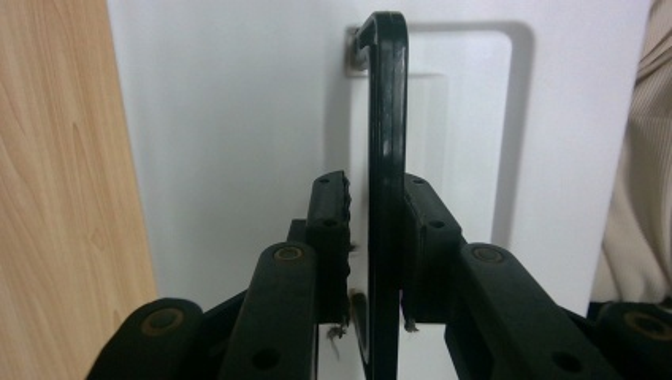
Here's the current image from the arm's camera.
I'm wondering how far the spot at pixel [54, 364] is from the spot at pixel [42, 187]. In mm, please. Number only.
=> 196
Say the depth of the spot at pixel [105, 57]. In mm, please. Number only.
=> 264
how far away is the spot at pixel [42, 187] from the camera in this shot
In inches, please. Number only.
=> 11.8
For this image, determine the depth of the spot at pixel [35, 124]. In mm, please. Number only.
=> 284
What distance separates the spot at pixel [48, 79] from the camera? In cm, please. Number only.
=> 27.3
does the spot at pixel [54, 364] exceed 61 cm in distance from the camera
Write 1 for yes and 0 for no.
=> 0
